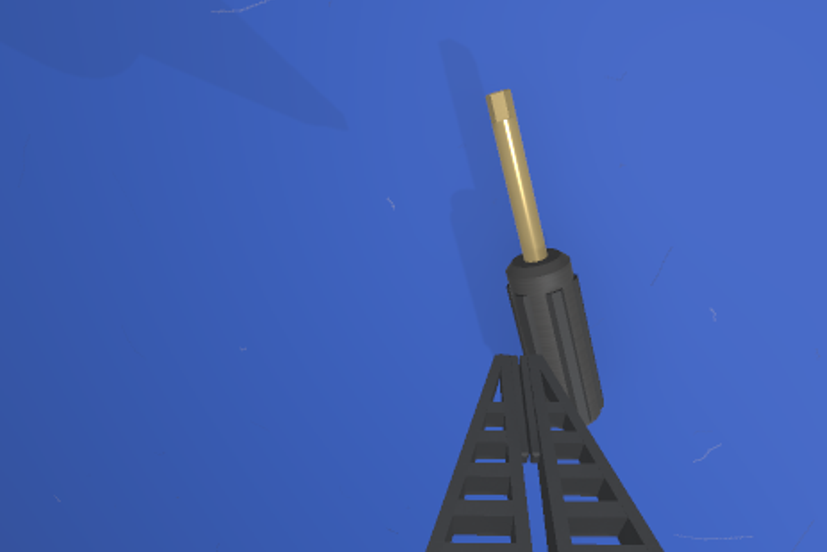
Check the distance from my fingertips to the screwdriver. Something like 39 mm.
How far do I shift left or right to line up with the spot at pixel (384, 442)? Looks like 56 mm left.
quick check: the spot at pixel (413, 161) left or right of the tool tip Left, I think.
Measure the sideways offset of the spot at pixel (290, 502) from the jaws. I'd say 114 mm left.
Teleop check — nudging the hand 10 mm forward, would it still be short of the spot at pixel (290, 502)? Yes
Report the depth value at the spot at pixel (384, 442). Around 231 mm.
What forward advance puts the fingertips level with the spot at pixel (413, 161)? 82 mm in the pointing direction.
